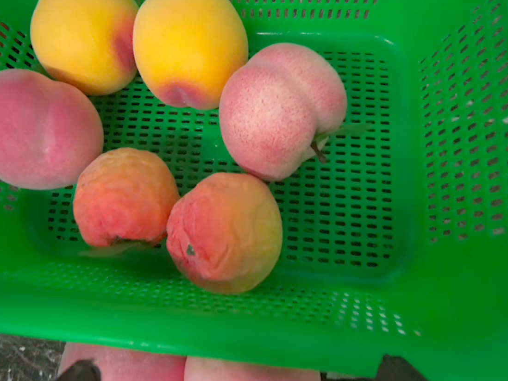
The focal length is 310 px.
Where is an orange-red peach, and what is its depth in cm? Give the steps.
Pixel: (127, 192)
Endpoints: (74, 199), (178, 193)
Span in pixels = √((178 − 74)² + (199 − 193)²) = 104 px
True span ≈ 6.4 cm
Depth = focal length × true span ÷ span in pixels = 310 × 6.4 ÷ 104 = 19.1 cm
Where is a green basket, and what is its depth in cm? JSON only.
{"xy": [436, 265], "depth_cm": 20.2}
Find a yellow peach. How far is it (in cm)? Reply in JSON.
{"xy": [84, 12], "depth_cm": 21.2}
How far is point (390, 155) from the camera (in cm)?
24.5
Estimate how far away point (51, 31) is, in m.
0.215
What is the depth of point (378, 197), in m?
0.238
